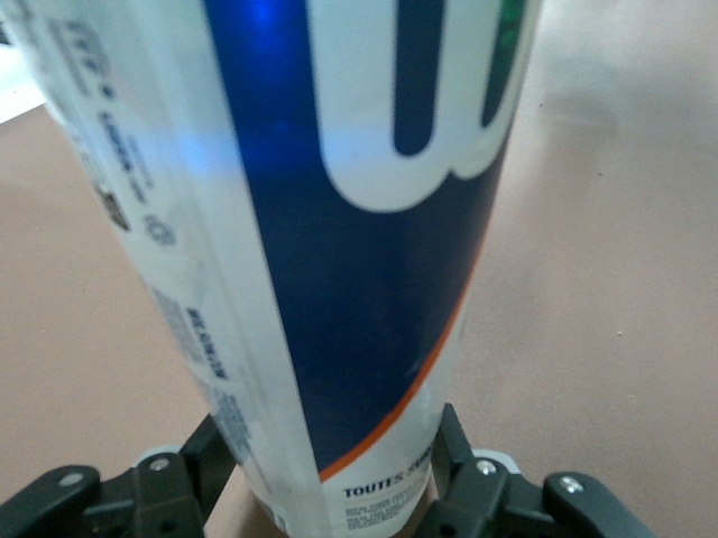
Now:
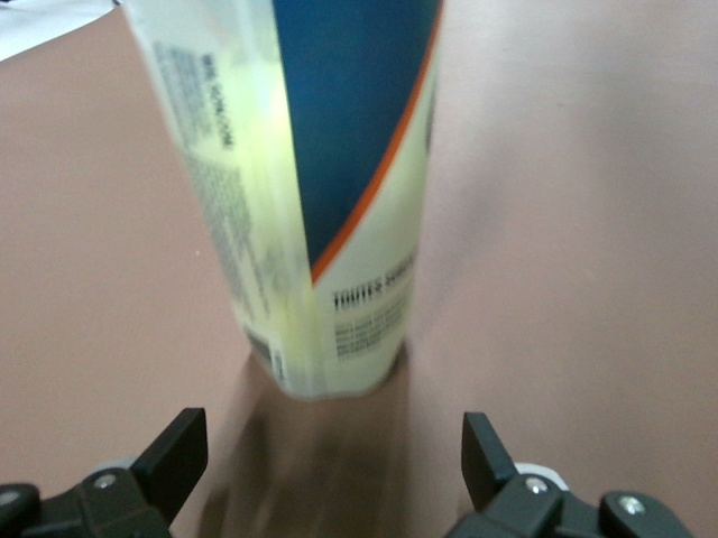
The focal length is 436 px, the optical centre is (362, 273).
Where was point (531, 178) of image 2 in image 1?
[568, 268]
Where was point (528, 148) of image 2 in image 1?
[566, 229]
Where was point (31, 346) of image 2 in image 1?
[17, 457]
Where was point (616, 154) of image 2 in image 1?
[665, 240]
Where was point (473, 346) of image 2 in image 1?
hidden
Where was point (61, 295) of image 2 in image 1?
[56, 391]
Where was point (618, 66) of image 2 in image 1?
[667, 129]
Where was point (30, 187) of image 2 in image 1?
[43, 255]
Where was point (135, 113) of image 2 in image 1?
hidden
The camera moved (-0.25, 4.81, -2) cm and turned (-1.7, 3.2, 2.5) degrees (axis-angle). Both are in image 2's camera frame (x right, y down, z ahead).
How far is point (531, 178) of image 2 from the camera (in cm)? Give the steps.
Same point in image 1: (568, 268)
Lens distortion: small
Without the rotation = (568, 268) rotated by (1.7, -3.2, -2.5) degrees = (538, 247)
Disparity in y = 247 - 178 = 69 px
Pixels from centre = 247 - 273 = -26 px
Depth = (focal length * move down - pixels from centre * move ahead) / disparity = (436 * 4.81 - (-26) * (-2)) / 69 = (2097.16 - 52) / 69 = 2045.16 / 69 = 29.6 cm
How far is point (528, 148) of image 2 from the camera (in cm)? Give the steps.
Same point in image 1: (566, 229)
Lens distortion: small
Without the rotation = (566, 229) rotated by (1.7, -3.2, -2.5) degrees = (535, 209)
Disparity in y = 209 - 148 = 61 px
Pixels from centre = 209 - 273 = -64 px
Depth = (focal length * move down - pixels from centre * move ahead) / disparity = (436 * 4.81 - (-64) * (-2)) / 61 = (2097.16 - 128) / 61 = 1969.16 / 61 = 32.3 cm
